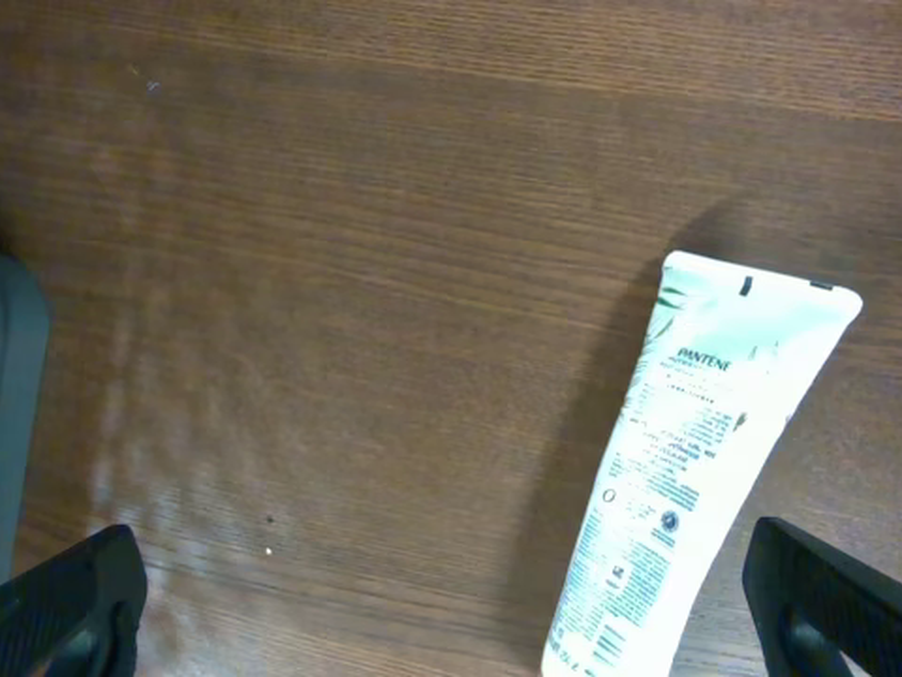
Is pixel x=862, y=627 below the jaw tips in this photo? Yes.
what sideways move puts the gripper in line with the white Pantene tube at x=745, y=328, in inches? 4.5 in right.
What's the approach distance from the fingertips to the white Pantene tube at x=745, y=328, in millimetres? Roughly 139 mm ahead of the tips.
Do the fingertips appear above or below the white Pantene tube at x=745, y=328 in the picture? The fingertips appear below the white Pantene tube at x=745, y=328 in the picture.
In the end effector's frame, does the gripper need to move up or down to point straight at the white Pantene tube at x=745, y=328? Move the gripper down.
